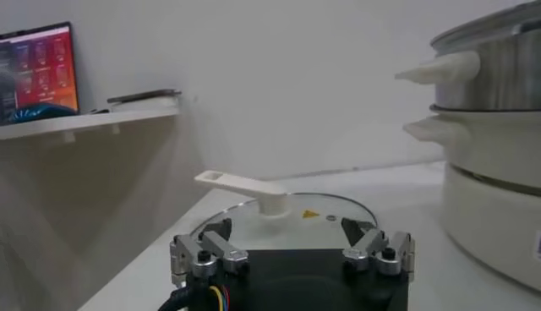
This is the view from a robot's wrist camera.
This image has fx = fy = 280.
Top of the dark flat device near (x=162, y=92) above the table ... 25.2 cm
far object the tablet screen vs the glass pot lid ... The tablet screen
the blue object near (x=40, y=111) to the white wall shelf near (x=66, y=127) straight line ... 13.4 cm
